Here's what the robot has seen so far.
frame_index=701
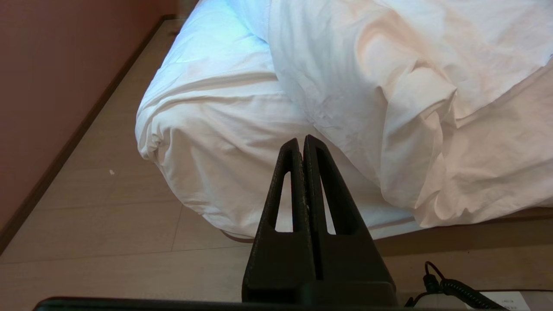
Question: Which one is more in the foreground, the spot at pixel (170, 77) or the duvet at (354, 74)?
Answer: The duvet at (354, 74)

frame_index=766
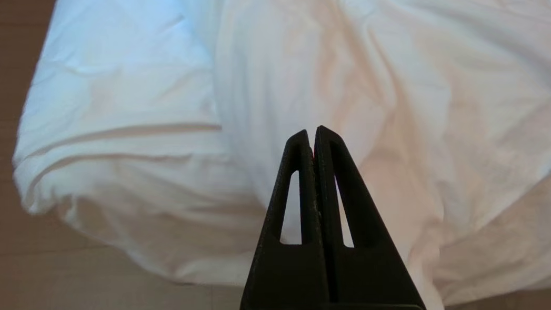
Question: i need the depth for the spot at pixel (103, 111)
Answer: 13.2in

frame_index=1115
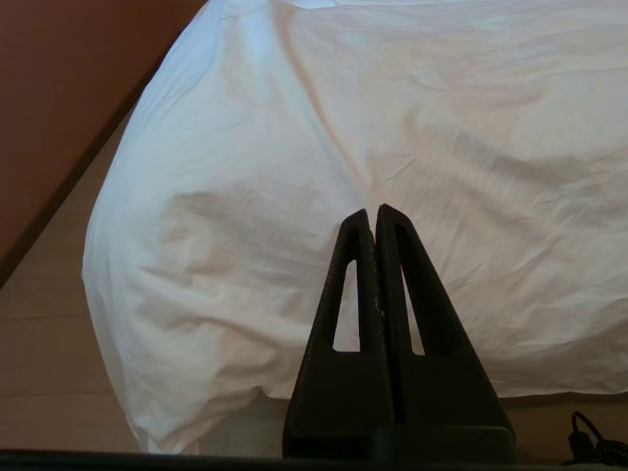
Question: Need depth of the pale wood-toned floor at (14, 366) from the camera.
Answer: 37.4in

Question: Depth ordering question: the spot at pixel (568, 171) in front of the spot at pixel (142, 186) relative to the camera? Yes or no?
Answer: Yes

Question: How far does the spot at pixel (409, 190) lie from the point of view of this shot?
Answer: 13.6in

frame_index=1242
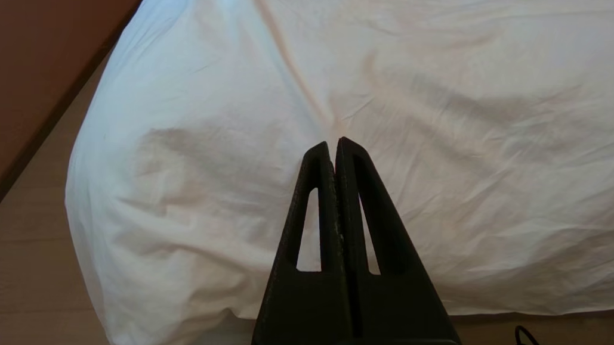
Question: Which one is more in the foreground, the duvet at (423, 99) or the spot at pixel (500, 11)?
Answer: The duvet at (423, 99)

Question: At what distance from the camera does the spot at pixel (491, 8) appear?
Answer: 16.6in

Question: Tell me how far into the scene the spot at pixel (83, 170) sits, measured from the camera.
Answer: 16.5in

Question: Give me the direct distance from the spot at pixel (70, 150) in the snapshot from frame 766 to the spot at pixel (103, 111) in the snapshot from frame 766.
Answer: 1.9in

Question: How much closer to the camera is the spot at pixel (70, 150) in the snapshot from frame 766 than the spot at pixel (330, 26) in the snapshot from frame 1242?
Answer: 2.8in

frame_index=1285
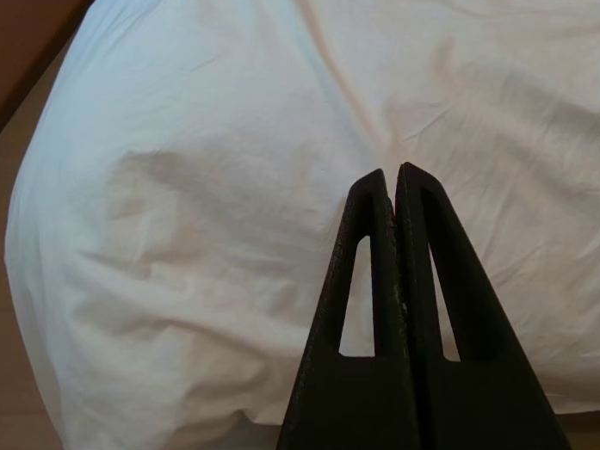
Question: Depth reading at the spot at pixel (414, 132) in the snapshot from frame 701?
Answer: 9.1in

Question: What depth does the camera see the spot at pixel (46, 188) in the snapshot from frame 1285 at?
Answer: 16.6in

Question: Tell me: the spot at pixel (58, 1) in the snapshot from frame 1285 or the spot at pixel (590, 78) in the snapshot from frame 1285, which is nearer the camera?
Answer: The spot at pixel (590, 78) in the snapshot from frame 1285

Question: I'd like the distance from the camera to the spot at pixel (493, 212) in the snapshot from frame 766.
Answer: 14.0in

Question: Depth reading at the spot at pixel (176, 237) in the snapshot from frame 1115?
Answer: 15.0in

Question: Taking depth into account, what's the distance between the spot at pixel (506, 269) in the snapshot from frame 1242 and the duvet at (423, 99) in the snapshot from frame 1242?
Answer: 6.8in

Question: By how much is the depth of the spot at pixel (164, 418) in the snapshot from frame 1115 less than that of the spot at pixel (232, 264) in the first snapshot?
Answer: 17.6in

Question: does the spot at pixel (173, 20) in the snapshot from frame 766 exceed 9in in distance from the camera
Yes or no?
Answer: Yes

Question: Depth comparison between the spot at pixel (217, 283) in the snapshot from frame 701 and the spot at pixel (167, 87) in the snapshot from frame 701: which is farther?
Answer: The spot at pixel (217, 283) in the snapshot from frame 701

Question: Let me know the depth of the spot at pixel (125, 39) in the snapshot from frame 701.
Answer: 65.2in

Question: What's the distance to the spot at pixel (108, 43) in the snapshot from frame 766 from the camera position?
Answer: 14.1in

